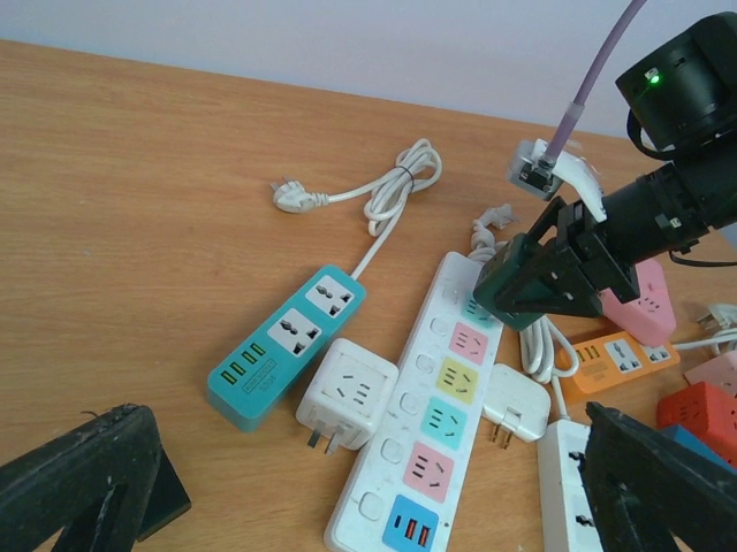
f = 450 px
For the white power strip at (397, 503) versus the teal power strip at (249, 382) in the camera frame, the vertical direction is down.
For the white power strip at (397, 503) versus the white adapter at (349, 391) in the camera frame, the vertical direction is down.
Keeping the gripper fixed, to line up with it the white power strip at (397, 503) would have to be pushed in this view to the left.
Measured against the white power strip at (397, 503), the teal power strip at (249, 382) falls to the left in the image.
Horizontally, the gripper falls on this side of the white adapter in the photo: right
